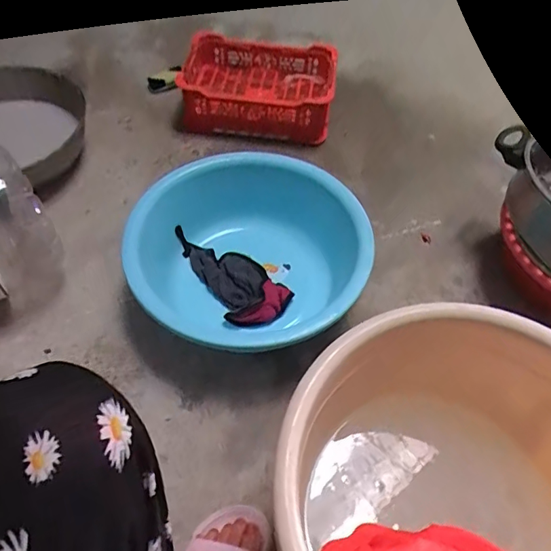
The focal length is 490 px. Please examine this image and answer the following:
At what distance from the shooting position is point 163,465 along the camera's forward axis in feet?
2.179

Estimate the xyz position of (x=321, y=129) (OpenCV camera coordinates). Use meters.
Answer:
(0.100, -0.316, 1.067)

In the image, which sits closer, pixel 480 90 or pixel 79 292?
pixel 79 292

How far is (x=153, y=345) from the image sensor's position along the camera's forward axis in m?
0.755

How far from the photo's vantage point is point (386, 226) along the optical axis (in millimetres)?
933

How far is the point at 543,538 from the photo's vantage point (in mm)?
507

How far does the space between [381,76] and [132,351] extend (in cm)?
93.5

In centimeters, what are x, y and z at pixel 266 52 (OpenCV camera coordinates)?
(-2.1, -50.9, 112.2)

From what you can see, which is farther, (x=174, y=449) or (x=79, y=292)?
(x=79, y=292)

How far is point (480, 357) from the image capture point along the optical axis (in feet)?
1.773

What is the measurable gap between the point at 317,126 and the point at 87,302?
0.597 m

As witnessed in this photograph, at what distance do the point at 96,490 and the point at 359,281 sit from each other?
48.6 centimetres

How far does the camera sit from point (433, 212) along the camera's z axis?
95.5 centimetres

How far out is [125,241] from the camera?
28.01 inches

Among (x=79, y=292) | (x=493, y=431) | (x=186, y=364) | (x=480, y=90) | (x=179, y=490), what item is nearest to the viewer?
(x=493, y=431)

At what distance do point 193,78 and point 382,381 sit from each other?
0.826 m

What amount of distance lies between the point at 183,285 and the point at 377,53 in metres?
0.914

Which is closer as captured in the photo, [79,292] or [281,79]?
[79,292]

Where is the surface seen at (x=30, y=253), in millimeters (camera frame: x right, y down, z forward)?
(-398, -36, 798)

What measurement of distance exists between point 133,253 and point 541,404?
1.821ft

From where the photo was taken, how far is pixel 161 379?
0.736m

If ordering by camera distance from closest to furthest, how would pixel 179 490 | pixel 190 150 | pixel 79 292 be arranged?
pixel 179 490
pixel 79 292
pixel 190 150

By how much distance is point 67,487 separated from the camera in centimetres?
26.0
